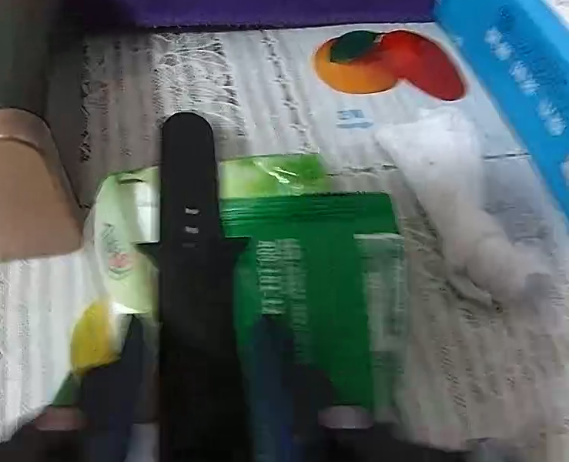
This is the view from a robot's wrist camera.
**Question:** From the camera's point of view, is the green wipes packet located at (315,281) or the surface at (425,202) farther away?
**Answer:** The surface at (425,202).

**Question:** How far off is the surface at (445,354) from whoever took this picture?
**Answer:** 6.0 in.

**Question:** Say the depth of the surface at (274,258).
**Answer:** 5.4 in.

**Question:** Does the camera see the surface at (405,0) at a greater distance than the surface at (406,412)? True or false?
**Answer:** True.

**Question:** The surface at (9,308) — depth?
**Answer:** 5.4 in.

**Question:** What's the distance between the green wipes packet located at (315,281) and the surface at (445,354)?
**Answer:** 2.2 in.

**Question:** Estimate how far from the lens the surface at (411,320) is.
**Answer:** 6.2 in.

